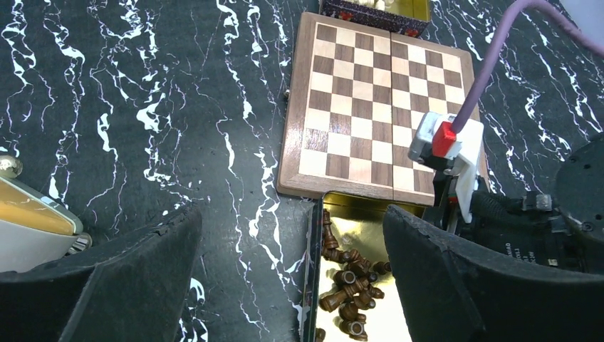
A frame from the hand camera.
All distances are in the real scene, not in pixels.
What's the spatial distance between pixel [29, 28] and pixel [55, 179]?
8.7 inches
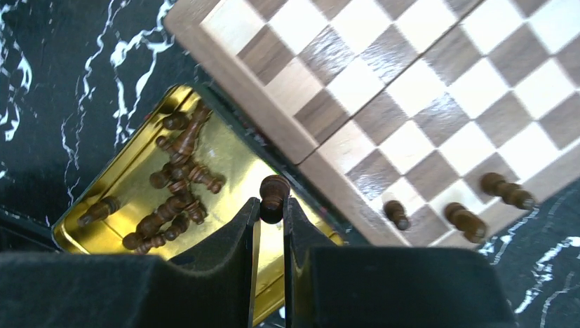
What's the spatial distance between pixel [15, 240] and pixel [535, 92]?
18.4 inches
